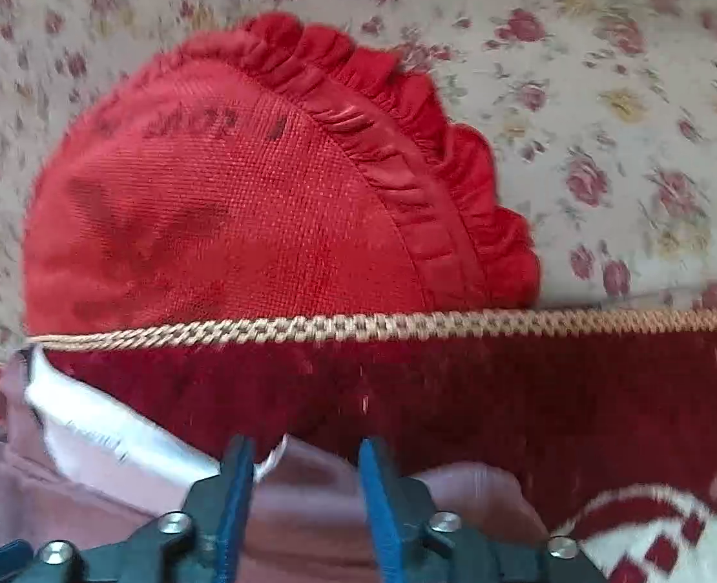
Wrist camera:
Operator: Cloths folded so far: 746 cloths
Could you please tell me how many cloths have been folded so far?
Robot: So far, 746 cloths have been folded.
Operator: What distance separates the red cushion at (x=246, y=190) from the point at (x=31, y=334)? A rough figure will do. Answer in a sentence.
Robot: A string stretched from the red cushion at (x=246, y=190) to the point at (x=31, y=334) would measure 19 centimetres.
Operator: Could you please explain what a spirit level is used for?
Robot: A spirit level is used to check whether a surface is perfectly horizontal or vertical.
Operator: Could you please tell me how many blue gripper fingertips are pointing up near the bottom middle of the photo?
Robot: There are two blue fingertips near the bottom middle.
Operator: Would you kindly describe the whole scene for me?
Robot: A red cushion with a ruffled edge rests against a pale floral fabric, partly hidden behind a dark red velvety textile with a braided golden border. A dusty-pink cloth with a white piece attached lies in front. The blue and black jaws of a gripper reach in from the bottom of the view.
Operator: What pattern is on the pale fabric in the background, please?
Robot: A floral print with small roses
